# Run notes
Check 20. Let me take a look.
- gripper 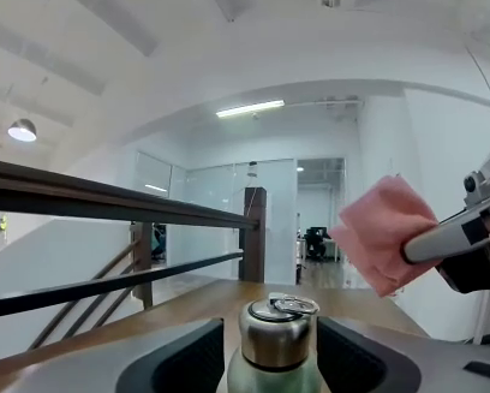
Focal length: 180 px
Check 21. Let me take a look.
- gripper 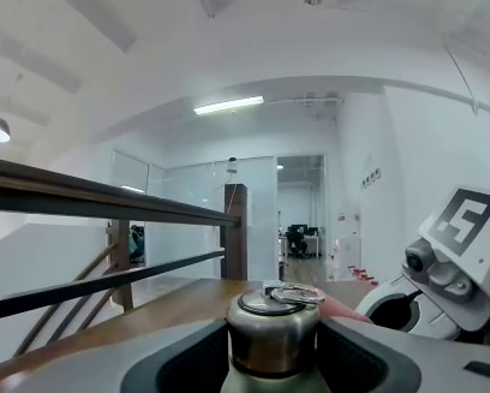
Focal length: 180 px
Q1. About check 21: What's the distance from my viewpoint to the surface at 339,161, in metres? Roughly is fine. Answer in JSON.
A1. {"value_m": 3.3}

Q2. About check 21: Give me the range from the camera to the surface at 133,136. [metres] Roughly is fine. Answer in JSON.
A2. {"value_m": 3.7}

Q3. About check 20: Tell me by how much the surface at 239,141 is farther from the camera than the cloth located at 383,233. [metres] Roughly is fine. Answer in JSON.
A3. {"value_m": 4.1}

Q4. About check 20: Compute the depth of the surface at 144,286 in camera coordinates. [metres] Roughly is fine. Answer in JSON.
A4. {"value_m": 2.0}

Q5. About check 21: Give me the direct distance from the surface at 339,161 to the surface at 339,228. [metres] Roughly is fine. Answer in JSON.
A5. {"value_m": 1.7}

